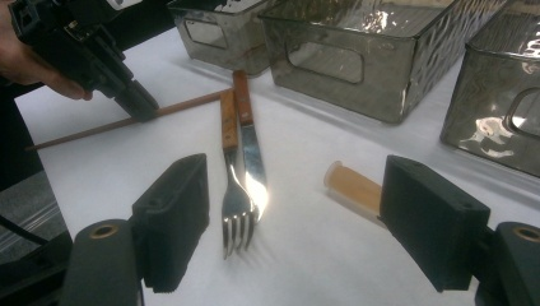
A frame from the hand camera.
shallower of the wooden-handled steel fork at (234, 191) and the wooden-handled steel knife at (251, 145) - the wooden-handled steel fork
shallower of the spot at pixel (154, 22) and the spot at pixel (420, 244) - the spot at pixel (420, 244)
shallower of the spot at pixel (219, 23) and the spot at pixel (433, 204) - the spot at pixel (433, 204)
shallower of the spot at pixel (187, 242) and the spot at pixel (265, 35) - the spot at pixel (187, 242)
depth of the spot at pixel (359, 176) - 190 mm
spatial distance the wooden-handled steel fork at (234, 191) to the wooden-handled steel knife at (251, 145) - 52 mm
